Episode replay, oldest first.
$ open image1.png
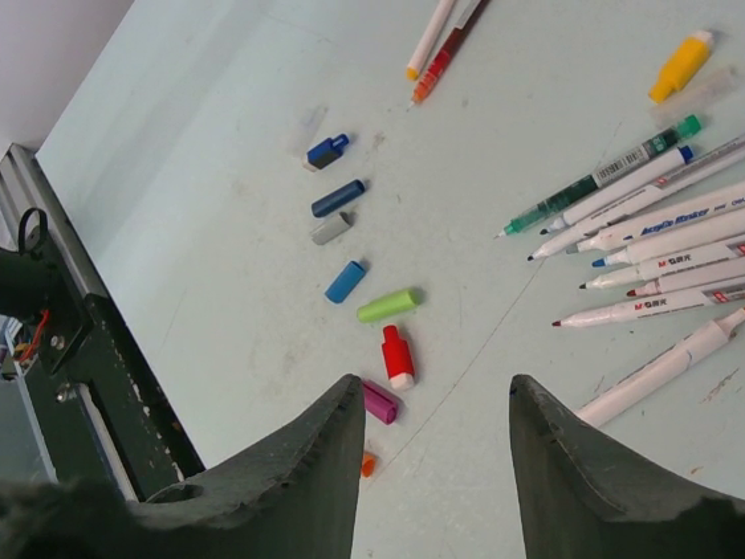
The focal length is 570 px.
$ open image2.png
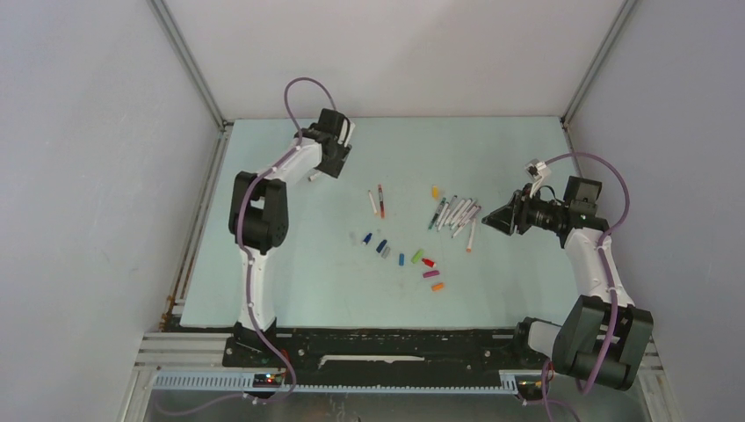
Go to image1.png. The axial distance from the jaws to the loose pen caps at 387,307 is 15 cm.
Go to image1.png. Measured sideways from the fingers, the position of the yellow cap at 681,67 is 13 cm to the right.
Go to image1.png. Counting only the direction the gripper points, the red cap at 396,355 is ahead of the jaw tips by 12 cm.
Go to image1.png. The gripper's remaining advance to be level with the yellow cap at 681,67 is 21 cm.
